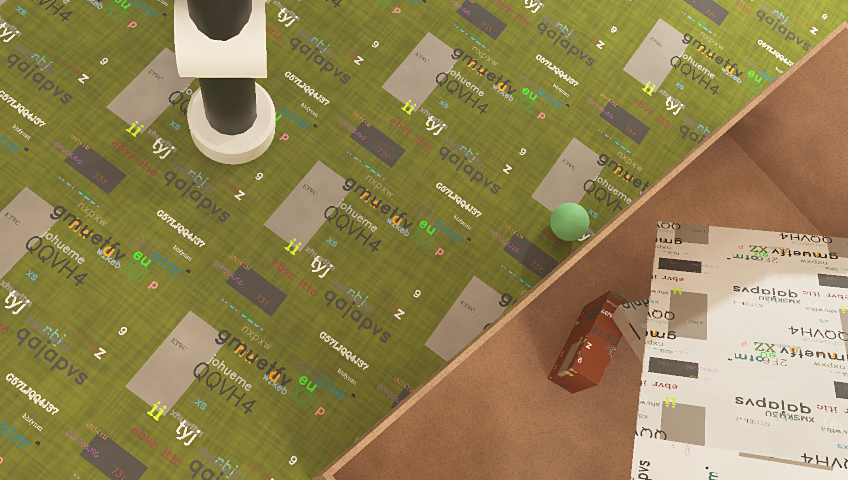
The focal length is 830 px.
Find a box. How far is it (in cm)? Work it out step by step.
Location: (589, 345)
Opposite edges: (568, 390), (617, 294)
Size in the image = √((617 - 568)² + (390 - 294)²) = 108 px
True size ≈ 10.6 cm
Distance = focal length · true size / size in the image = 830 · 10.6 / 108 = 81.5 cm
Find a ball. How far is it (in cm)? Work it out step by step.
Location: (569, 221)
Opposite edges: (550, 222), (588, 222)
Size in the image = 588 - 550 = 38 px
True size ≈ 3.8 cm
Distance = focal length · true size / size in the image = 830 · 3.8 / 38 = 83.0 cm
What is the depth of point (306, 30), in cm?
89.5
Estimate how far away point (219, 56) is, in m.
0.66
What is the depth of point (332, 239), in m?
0.83
